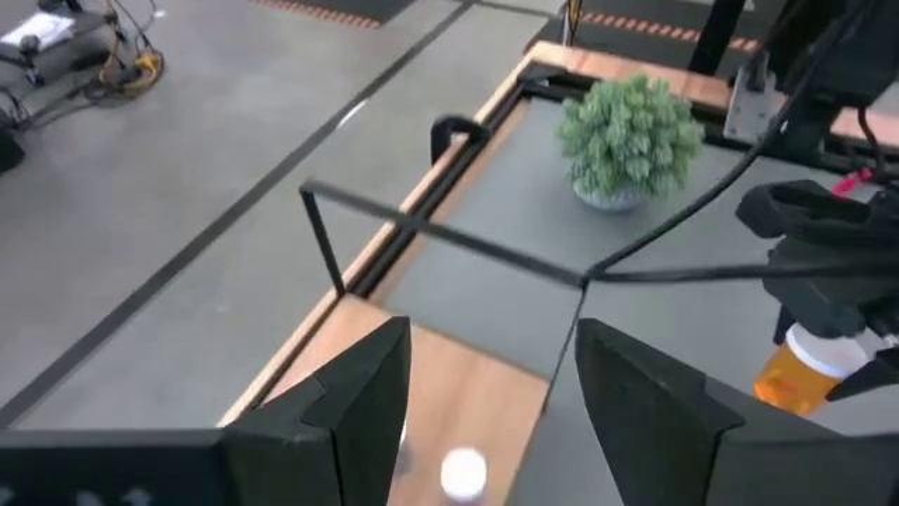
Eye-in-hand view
Gripper needs to face the orange bottle. What's the shift across and up/down?
(A) 9 in to the left and 4 in up (B) 9 in to the right and 4 in down (C) 9 in to the left and 4 in down (D) 9 in to the right and 4 in up
-> (B) 9 in to the right and 4 in down
Along the approach vector, what's the offset from the TCP to the white cap at (464, 470)?
(A) 23 in (B) 47 in (C) 5 in (D) 11 in
-> (C) 5 in
I need the offset from my fingertips to the plant along my own left/right, up/down and forward/back axes.
(A) 6 in to the right, 1 in up and 14 in forward (B) 6 in to the left, 1 in up and 14 in forward
-> (A) 6 in to the right, 1 in up and 14 in forward
